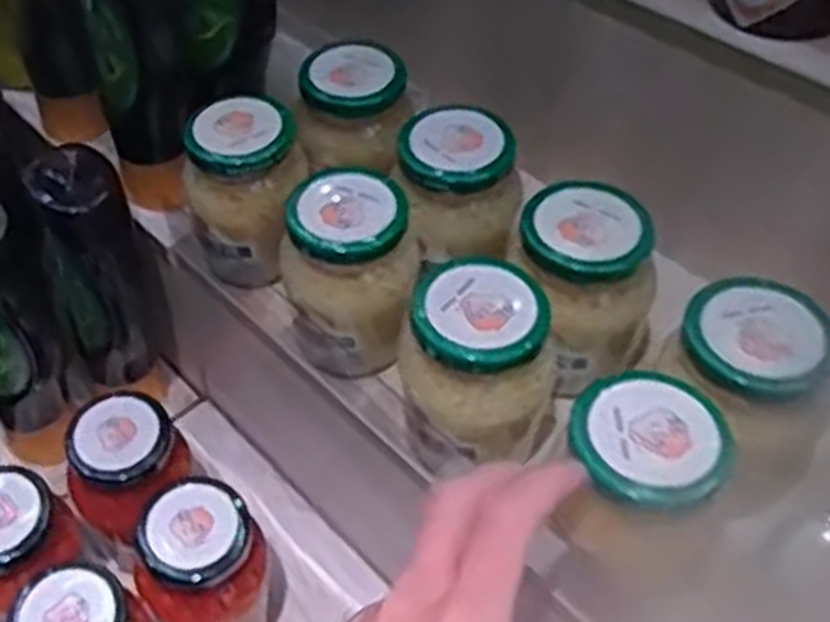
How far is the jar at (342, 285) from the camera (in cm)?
53.3
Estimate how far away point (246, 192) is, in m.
0.55
